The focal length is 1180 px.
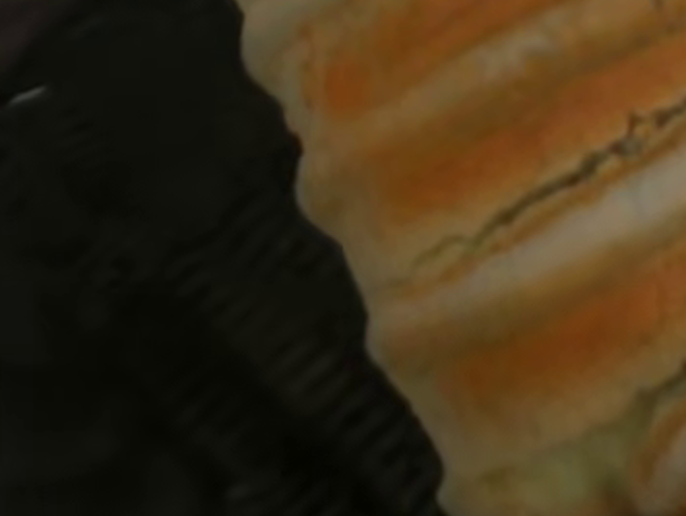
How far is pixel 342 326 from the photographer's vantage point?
292 millimetres

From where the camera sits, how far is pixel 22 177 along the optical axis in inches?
12.04

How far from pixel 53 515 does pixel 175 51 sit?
0.122 metres

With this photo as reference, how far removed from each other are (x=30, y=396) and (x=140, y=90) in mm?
83

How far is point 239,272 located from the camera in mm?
297

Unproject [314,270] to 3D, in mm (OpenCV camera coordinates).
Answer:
(-7, 3, 295)

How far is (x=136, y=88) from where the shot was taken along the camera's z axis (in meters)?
0.308

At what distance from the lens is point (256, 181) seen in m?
0.300

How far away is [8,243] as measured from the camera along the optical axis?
30.3 cm

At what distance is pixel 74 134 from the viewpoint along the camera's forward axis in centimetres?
30.7

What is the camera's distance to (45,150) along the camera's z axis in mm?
307

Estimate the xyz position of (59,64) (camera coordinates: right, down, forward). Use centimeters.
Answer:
(-7.4, -5.0, 31.1)

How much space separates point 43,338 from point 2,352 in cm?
1.1

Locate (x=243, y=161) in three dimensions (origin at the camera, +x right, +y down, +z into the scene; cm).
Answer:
(-2.5, -2.4, 30.1)

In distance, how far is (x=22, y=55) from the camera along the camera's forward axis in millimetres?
312

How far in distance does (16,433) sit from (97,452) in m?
0.021
